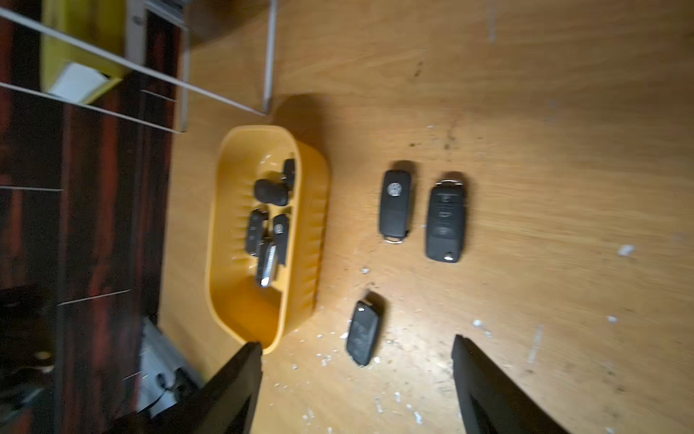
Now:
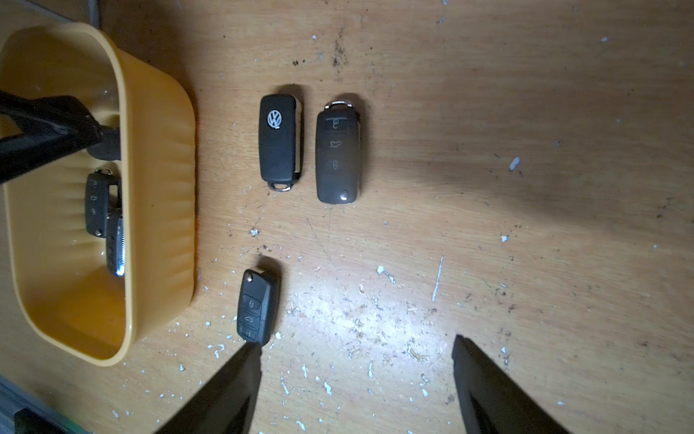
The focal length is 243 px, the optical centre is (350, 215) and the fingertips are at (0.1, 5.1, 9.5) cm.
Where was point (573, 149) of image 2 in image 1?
out of view
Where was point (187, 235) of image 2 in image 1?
[315, 266]
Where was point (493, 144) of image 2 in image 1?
[602, 229]
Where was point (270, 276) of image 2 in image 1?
[377, 309]
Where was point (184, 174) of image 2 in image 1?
[319, 221]
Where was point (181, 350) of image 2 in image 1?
[296, 352]
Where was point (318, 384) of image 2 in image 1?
[409, 411]
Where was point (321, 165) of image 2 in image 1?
[430, 229]
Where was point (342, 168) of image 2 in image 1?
[449, 234]
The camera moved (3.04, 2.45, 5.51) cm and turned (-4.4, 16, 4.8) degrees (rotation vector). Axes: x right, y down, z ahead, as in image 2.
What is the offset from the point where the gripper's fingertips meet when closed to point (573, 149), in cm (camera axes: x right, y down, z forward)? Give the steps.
Same point in image 1: out of view, so can't triangulate
Estimated depth ≈ 14.4 cm
Right of the camera ≈ 13.2 cm
Down from the camera ≈ -3.6 cm
Offset = (right, down, depth) − fingertips = (13.2, -3.6, 14.4) − (0.1, 5.1, 9.5) = (13.1, -8.7, 4.9) cm
If I closed now, would that point be between the fingertips? no
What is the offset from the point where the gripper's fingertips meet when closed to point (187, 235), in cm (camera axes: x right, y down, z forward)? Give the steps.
Same point in image 1: (315, 266)
Lens distortion: small
Without the rotation = (315, 266) rotated by (4.4, -16, -4.8) degrees = (246, 256)
Parallax in x = 246 − 187 = 59 px
Pixels from centre = 246 − 350 = -104 px
Depth = (focal length × move right − pixels from centre × move ahead) ÷ parallax = (243 × 3.04 − (-104) × 5.51) ÷ 59 = (738.72 − (-573.04)) ÷ 59 = 1311.76 ÷ 59 = 22.2 cm
Right of the camera = (x − centre x) × depth ÷ focal length = (187 − 350) × 22.2 ÷ 243 = -14.9 cm
Down from the camera = (y − centre y) × depth ÷ focal length = (235 − 215) × 22.2 ÷ 243 = 1.8 cm
Offset = (right, down, depth) − fingertips = (-14.9, 1.8, 22.2) − (0.1, 5.1, 9.5) = (-15.0, -3.3, 12.7) cm
If I closed now, would that point be between the fingertips? no
